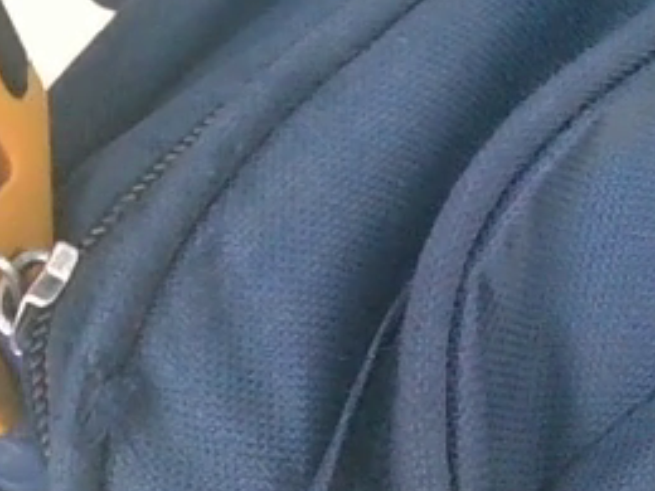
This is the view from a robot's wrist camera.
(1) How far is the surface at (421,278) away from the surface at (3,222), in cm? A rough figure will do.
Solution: 5 centimeters
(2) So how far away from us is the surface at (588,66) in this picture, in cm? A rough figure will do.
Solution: 11 centimeters
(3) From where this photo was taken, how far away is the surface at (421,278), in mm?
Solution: 104 millimeters
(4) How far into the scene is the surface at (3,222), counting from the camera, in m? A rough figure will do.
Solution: 0.12 meters
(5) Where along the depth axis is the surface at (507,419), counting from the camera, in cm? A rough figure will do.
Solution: 10 centimeters
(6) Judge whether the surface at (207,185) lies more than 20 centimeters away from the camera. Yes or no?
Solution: no
